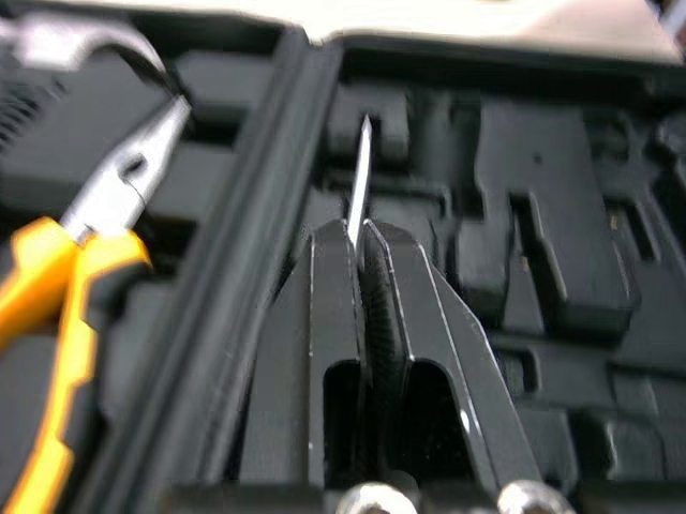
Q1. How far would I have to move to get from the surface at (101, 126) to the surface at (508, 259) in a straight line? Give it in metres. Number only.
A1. 0.141

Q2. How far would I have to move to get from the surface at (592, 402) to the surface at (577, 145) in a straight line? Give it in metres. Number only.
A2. 0.087

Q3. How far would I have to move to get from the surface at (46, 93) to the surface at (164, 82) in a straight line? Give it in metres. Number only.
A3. 0.042

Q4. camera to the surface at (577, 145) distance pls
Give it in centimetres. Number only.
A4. 14.7

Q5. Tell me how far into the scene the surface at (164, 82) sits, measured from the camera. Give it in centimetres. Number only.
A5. 16.5

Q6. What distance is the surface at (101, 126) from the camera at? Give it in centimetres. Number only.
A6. 14.6

